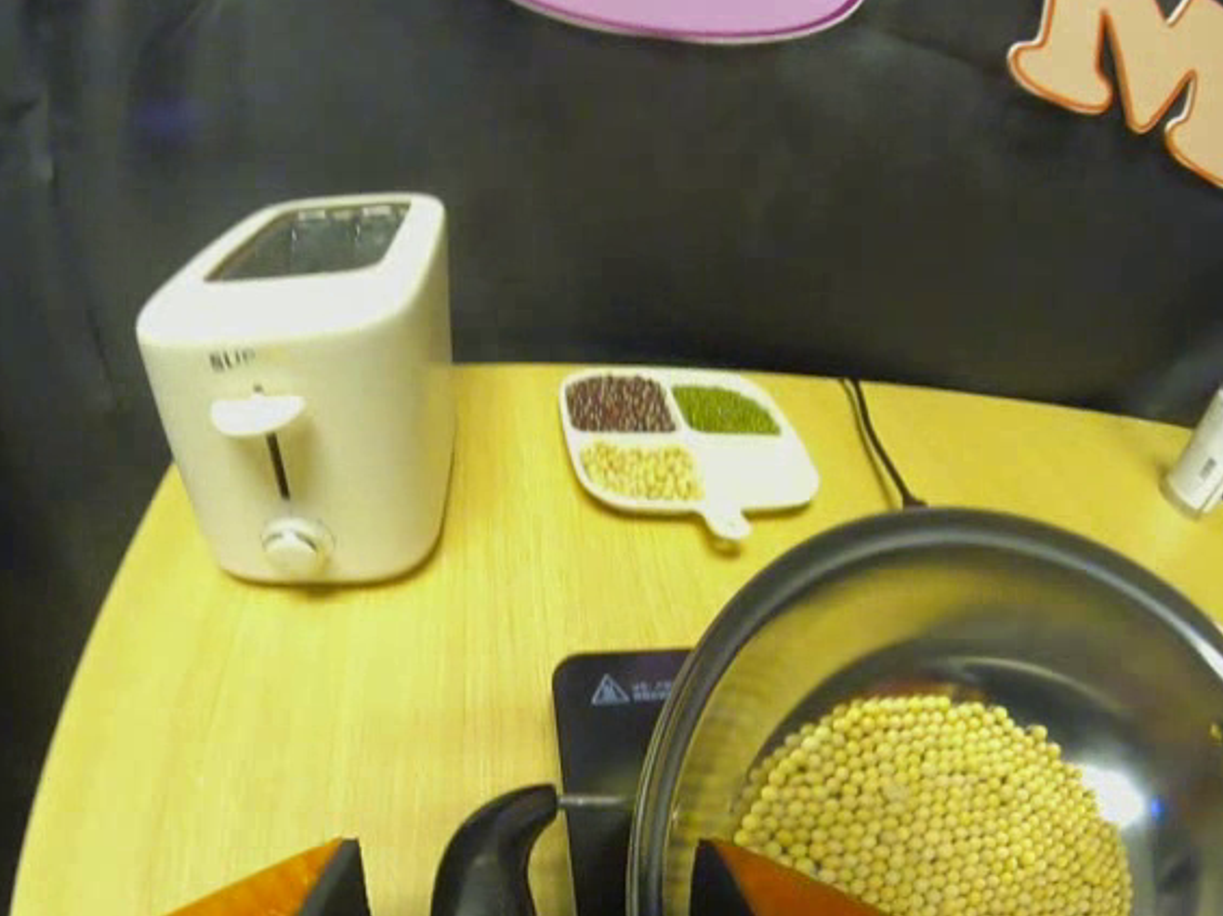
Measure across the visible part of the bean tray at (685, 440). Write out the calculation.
Actual size ≈ 16.9 cm
Edge pixels: (562, 412), (819, 483)
Size in the image = sqrt((819 - 562)^2 + (483 - 412)^2) = 267 px
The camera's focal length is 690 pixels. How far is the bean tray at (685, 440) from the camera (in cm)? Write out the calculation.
Distance = focal length * actual size / size in the image = 690 * 16.9 / 267 = 43.7 cm
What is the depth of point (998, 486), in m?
0.43
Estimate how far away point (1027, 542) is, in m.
0.19
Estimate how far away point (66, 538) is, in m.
0.48
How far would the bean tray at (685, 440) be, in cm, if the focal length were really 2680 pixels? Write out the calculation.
Distance = focal length * actual size / size in the image = 2680 * 16.9 / 267 = 169.6 cm
